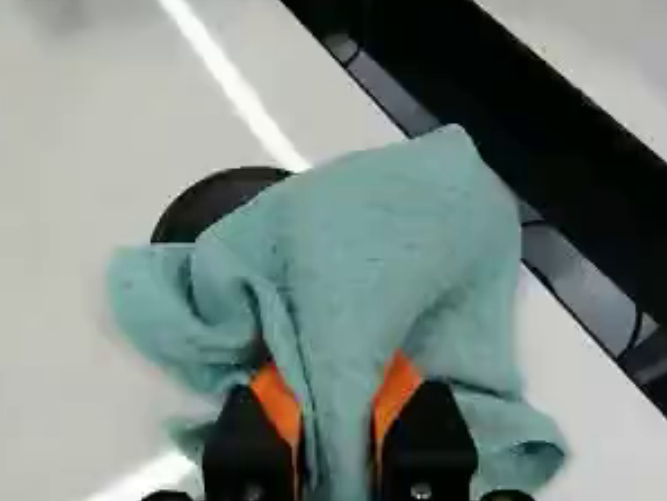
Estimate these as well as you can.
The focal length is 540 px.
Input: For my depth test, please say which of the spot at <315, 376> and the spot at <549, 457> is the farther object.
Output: the spot at <549, 457>
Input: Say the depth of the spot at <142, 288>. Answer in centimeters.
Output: 19.4 centimeters
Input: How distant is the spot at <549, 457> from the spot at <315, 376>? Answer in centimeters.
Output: 9.7 centimeters
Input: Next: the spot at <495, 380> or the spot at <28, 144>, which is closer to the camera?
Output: the spot at <495, 380>
